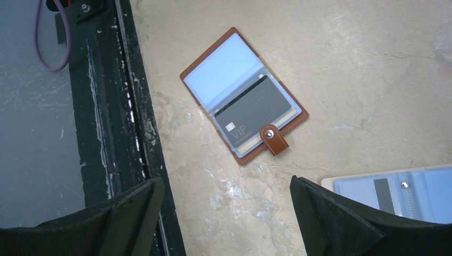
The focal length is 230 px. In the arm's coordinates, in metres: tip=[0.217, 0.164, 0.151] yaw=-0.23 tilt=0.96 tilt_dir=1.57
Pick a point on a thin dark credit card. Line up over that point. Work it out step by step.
Thin dark credit card: at (259, 106)
Spot straight below the gripper: (264, 164)
Error right in the picture ≈ -0.003 m
Error up in the picture ≈ 0.071 m
Picture right, in the arm's axes = (cos(yaw), sin(yaw)) = (cos(-0.23), sin(-0.23)) = (0.974, -0.228)
Picture up, in the arm's axes = (-sin(yaw), cos(yaw)) = (0.228, 0.974)
Move = error right × picture right + error up × picture up = -0.003 × (0.974, -0.228) + 0.071 × (0.228, 0.974) = (0.013, 0.070) m
Goal = tip + move = (0.217, 0.164) + (0.013, 0.070) = (0.230, 0.234) m
Length of the move = √(0.013² + 0.070²) = 0.071 m
Already lined up (within 0.02 m)? 0.071 ≥ 0.02, so no
